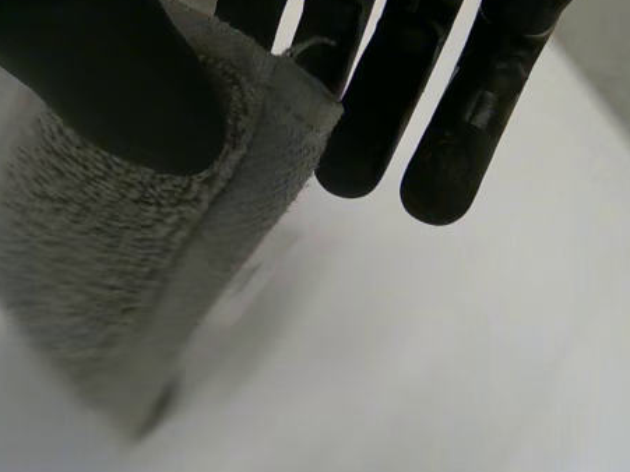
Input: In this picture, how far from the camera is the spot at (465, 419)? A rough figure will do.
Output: I'd estimate 33 cm.
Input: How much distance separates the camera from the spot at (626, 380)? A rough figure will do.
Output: The depth is 44 cm.
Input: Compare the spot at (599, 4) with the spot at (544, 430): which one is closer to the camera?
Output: That's the spot at (544, 430).
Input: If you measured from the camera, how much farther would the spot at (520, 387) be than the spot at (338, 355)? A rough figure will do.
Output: by 6 cm
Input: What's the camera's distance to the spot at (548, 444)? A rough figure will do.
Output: Around 37 cm.
